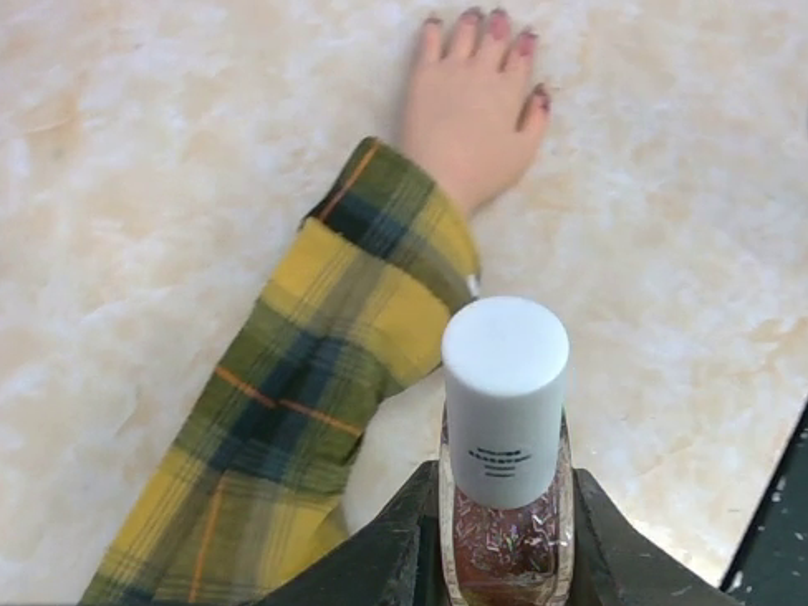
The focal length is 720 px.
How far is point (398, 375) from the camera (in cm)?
35.2
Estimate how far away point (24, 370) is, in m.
0.35
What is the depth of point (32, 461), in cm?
33.9
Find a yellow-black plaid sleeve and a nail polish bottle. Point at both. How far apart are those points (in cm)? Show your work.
Yellow-black plaid sleeve: pixel (232, 525), depth ≈ 30.4 cm
Nail polish bottle: pixel (505, 348), depth ≈ 8.7 cm
Difference in the image plane ≈ 13.1 cm
Depth difference = 30.4 - 8.7 = 21.7 cm
Total distance = sqrt(difference in the image plane^2 + depth difference^2) = sqrt(13.1^2 + 21.7^2) = 25.3 cm
